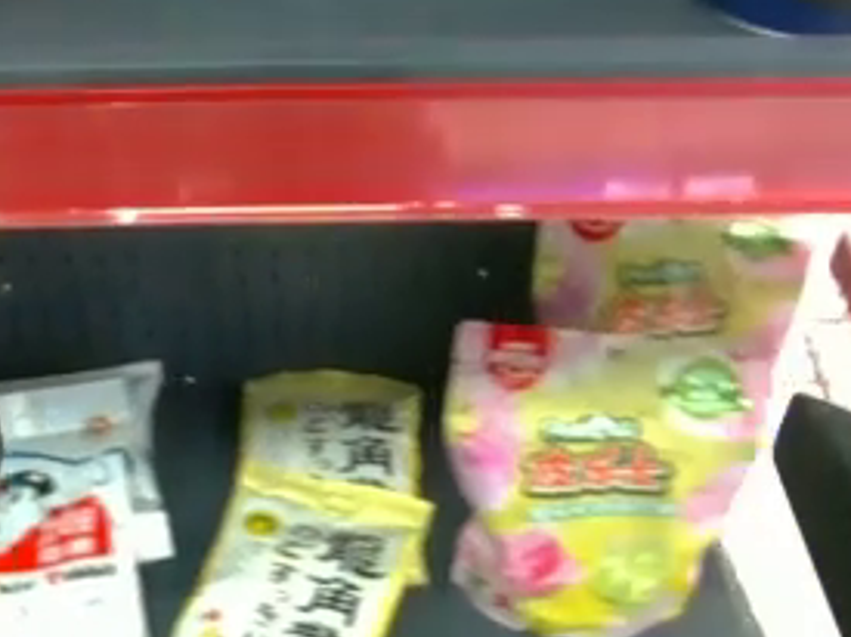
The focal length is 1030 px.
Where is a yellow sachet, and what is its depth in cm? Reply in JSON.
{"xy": [311, 573], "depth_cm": 65.6}
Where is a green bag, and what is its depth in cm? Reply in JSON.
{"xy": [604, 477], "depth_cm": 57.5}
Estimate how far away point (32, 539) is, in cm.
65.7
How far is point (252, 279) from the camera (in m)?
0.732
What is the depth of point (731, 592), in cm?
67.5
